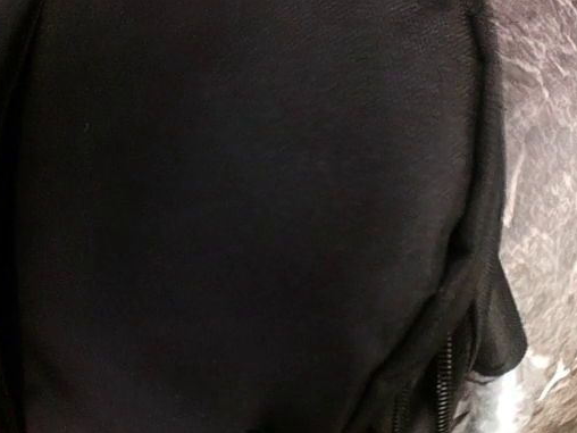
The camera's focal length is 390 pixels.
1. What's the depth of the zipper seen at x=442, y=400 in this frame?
0.094 metres
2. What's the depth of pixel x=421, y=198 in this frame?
0.091 metres
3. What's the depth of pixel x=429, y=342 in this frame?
0.090 metres
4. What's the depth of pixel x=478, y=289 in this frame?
0.090 metres
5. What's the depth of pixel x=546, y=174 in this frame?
0.095 metres
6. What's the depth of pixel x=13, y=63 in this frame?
0.106 metres
